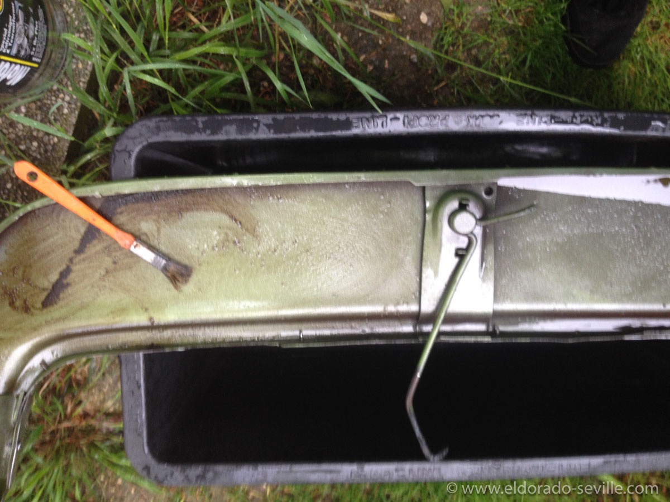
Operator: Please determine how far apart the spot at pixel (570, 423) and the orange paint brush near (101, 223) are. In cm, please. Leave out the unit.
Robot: 64
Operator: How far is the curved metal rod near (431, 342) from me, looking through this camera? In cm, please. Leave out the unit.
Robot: 69
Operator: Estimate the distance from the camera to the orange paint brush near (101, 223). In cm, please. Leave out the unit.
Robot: 70
